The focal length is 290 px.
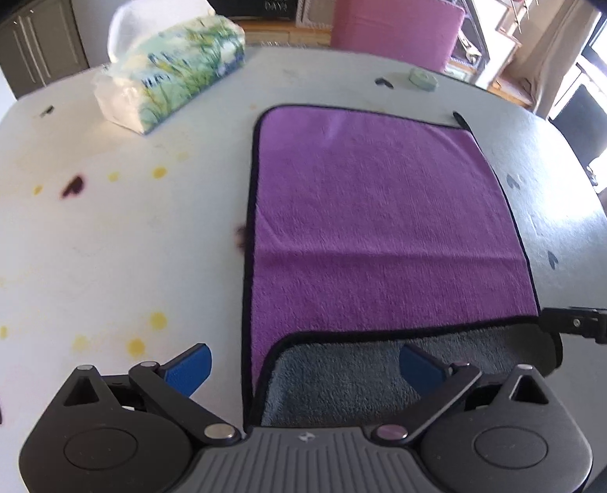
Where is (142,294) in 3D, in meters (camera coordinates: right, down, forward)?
(-0.119, 0.033, 0.191)

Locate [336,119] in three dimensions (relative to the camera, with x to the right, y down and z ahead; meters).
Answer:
(0.035, -0.139, 0.295)

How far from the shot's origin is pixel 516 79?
1956 millimetres

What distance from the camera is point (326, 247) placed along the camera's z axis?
0.731 ft

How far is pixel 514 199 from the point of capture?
0.980ft

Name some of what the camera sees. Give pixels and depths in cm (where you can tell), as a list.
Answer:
- floral tissue pack (170, 83): 23.4 cm
- table (111, 247): 20.3 cm
- grey underside (345, 376): 17.2 cm
- purple towel (377, 228): 23.8 cm
- pink chair (396, 28)

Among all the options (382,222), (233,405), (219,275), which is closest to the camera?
(233,405)

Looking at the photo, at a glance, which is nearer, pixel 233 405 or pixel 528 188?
pixel 233 405

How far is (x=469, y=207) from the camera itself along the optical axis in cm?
26.9

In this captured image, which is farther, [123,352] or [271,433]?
[123,352]

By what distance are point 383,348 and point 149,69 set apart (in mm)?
321

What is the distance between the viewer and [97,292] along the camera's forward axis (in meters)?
0.185

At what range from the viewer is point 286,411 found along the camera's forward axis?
0.504 ft

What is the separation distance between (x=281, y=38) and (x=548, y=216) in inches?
72.34

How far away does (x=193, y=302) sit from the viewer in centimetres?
19.4

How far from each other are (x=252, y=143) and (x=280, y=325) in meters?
0.172

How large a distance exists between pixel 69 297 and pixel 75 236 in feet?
0.188

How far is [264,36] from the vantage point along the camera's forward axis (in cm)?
148.7
